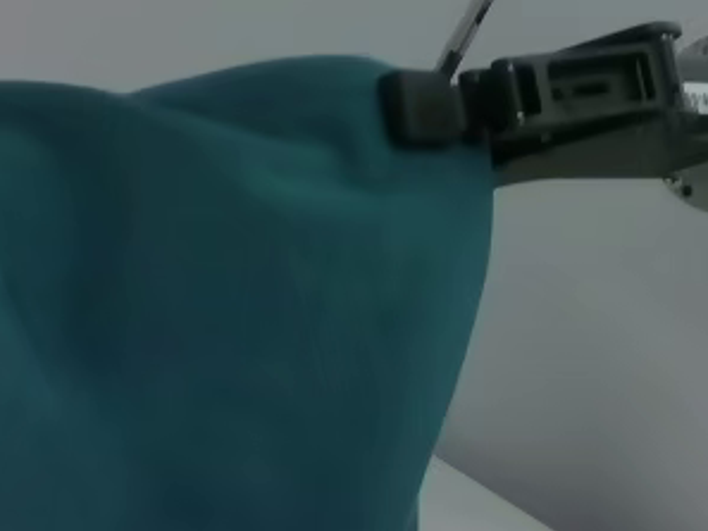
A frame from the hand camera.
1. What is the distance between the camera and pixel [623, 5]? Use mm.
Roughly 789 millimeters.
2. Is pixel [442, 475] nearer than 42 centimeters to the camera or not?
No
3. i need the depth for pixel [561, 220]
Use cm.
That's 81.1 centimeters.
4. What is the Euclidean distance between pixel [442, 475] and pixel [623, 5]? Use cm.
The distance is about 27.5 centimeters.
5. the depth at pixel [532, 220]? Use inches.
About 32.1 inches from the camera.
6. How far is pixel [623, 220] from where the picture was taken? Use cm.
That's 80.3 centimeters.
